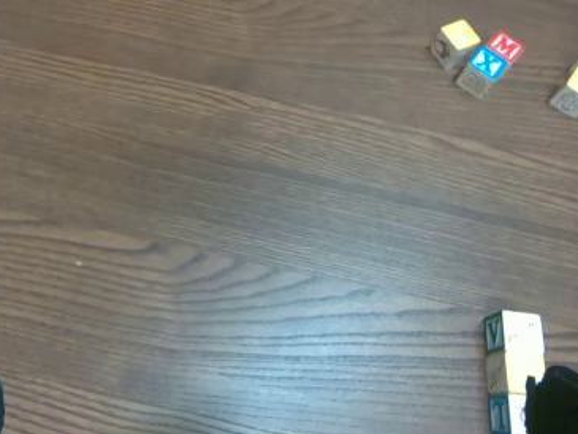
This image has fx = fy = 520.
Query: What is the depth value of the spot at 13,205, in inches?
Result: 16.0 in
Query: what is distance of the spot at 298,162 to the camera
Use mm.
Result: 460 mm
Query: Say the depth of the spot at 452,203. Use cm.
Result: 46.6 cm
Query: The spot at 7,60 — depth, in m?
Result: 0.457 m
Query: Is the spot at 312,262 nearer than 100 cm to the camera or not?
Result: yes
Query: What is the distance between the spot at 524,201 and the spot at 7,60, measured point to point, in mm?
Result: 492 mm
